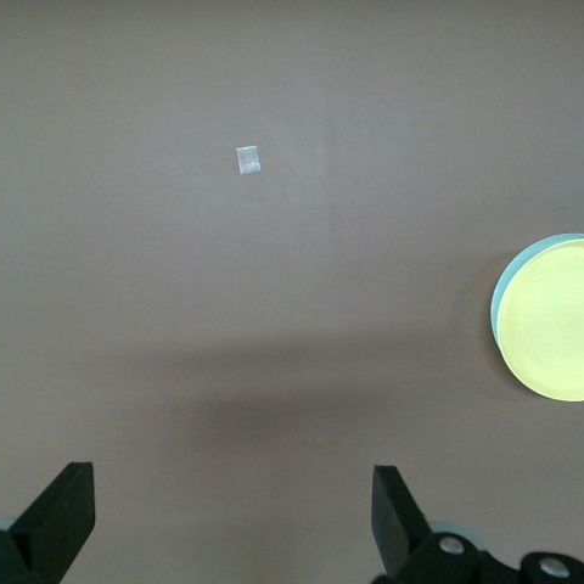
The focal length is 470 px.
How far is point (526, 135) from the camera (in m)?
0.53
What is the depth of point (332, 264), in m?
0.56
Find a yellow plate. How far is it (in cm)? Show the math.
Location: (572, 327)
Edges: (573, 241), (573, 400)
Size in pixels = 400 - 241 = 159 px
Physical size: about 18.9 cm
Distance = focal length * physical size / size in pixels = 470 * 18.9 / 159 = 55.9 cm
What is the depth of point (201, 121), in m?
0.54
